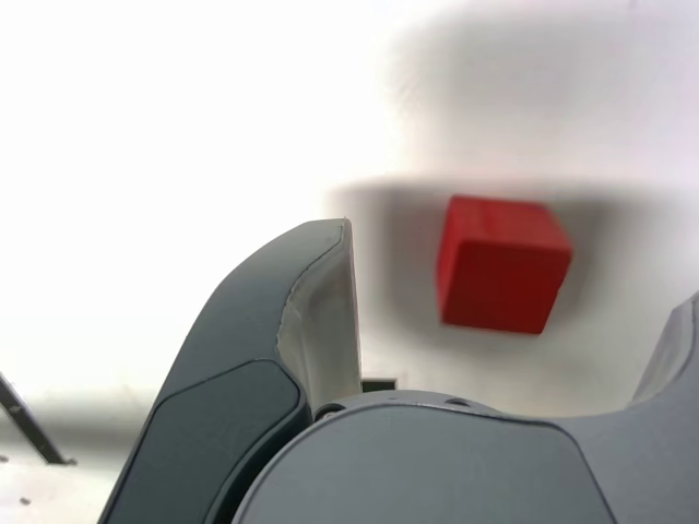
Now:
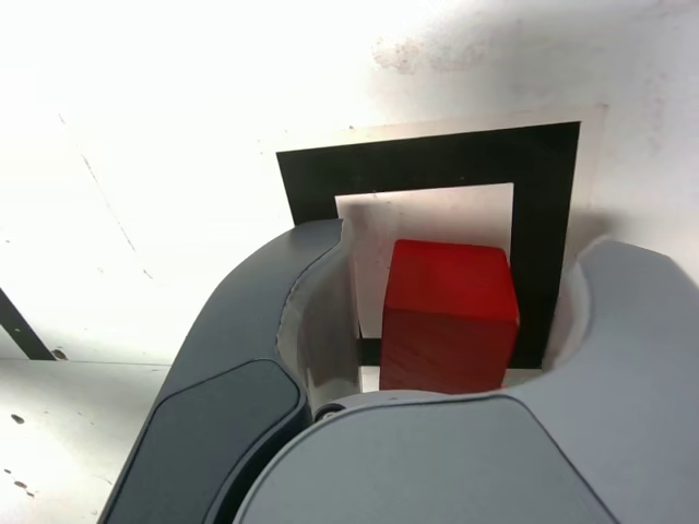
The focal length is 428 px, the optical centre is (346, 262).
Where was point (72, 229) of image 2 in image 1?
[99, 397]
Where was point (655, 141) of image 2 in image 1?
[434, 391]
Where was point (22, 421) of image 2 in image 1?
[30, 502]
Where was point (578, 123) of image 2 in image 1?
[395, 381]
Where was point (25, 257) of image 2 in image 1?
[61, 408]
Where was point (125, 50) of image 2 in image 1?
[149, 325]
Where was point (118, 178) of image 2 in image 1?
[135, 376]
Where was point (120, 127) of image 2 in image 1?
[141, 355]
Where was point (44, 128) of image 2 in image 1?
[91, 350]
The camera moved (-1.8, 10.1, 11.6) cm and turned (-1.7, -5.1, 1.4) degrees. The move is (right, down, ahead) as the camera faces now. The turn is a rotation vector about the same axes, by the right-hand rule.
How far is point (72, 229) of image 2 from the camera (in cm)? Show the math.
Match in image 1: (99, 397)
Lens distortion: small
Corrected for the turn = (99, 397) rotated by (1.7, 5.1, -1.4) degrees = (152, 383)
Parallax in y = 383 - 229 = 154 px
Pixels from centre = 383 - 262 = 121 px
Depth = (focal length * move down - pixels from centre * move ahead) / parallax = (428 * 10.1 - 121 * 11.6) / 154 = (4322.8 - 1403.6) / 154 = 2919.2 / 154 = 19.0 cm
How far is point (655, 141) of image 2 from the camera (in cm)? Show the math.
Match in image 1: (434, 391)
Lens distortion: small
Corrected for the turn = (434, 391) rotated by (1.7, 5.1, -1.4) degrees = (477, 377)
Parallax in y = 377 - 141 = 236 px
Pixels from centre = 377 - 262 = 115 px
Depth = (focal length * move down - pixels from centre * move ahead) / parallax = (428 * 10.1 - 115 * 11.6) / 236 = (4322.8 - 1334) / 236 = 2988.8 / 236 = 12.7 cm
